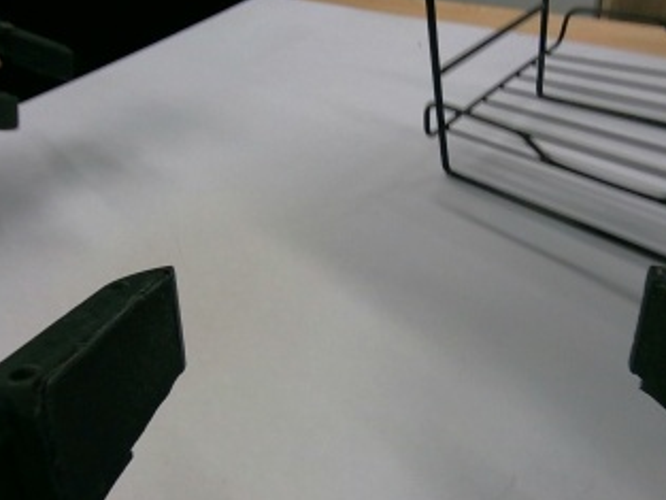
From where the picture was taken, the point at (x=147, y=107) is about 46 centimeters away.
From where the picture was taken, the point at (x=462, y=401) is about 18 centimeters away.
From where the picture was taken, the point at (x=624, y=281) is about 20 centimeters away.
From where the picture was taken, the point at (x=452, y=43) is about 42 centimeters away.
